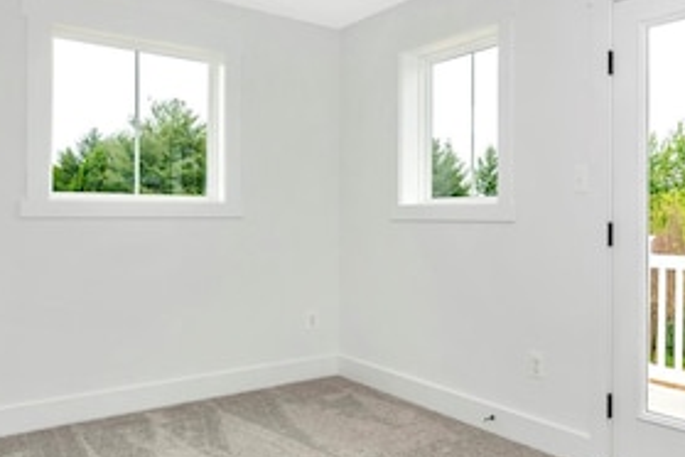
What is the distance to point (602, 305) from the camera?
2.79m

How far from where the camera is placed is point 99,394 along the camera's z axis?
4184 mm

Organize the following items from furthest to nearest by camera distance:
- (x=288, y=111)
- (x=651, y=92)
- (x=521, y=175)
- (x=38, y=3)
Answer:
1. (x=288, y=111)
2. (x=38, y=3)
3. (x=521, y=175)
4. (x=651, y=92)

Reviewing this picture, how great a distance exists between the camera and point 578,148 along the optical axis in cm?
291

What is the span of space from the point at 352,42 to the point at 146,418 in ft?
8.73

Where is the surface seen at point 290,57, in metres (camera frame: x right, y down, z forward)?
(-0.29, -1.16, 4.72)

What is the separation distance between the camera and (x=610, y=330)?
2.76 meters

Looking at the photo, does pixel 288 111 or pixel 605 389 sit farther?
pixel 288 111

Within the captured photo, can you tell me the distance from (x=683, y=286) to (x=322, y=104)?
2963 mm

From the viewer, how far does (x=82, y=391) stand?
164 inches

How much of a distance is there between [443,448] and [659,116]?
1866 millimetres

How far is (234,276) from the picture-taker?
458cm

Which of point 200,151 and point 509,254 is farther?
point 200,151

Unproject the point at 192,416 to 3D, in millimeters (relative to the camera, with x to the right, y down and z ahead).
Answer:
(-760, 1037, 4097)

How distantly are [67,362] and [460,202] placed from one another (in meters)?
2.28

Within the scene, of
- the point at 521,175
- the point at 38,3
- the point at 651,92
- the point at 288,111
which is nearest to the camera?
the point at 651,92

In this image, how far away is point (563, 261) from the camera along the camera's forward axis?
302 cm

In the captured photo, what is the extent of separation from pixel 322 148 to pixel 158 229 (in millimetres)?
1183

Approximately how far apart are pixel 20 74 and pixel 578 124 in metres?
2.89

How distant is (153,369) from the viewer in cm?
435

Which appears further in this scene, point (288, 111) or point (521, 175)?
point (288, 111)

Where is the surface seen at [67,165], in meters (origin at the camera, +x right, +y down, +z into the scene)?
(-1.43, -0.36, 4.22)

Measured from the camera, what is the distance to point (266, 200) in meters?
4.67
